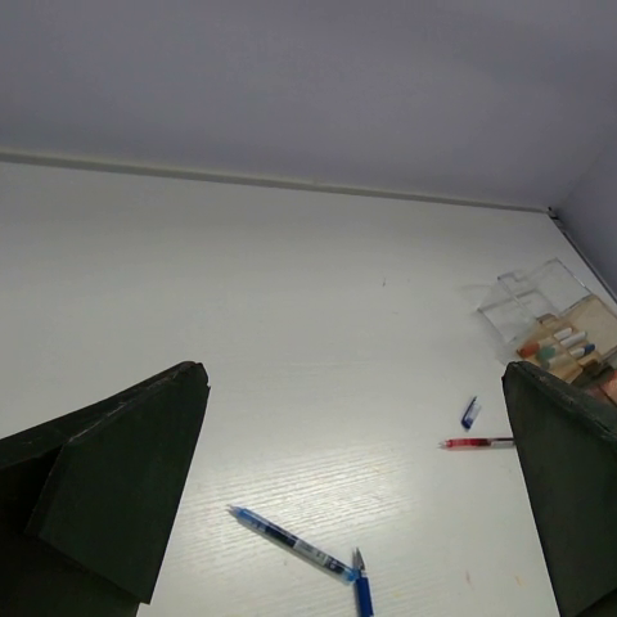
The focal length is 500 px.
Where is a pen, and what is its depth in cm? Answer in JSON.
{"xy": [243, 514], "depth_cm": 41.2}
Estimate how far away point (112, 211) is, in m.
0.587
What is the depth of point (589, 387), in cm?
66.7
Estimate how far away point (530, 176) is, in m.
0.958
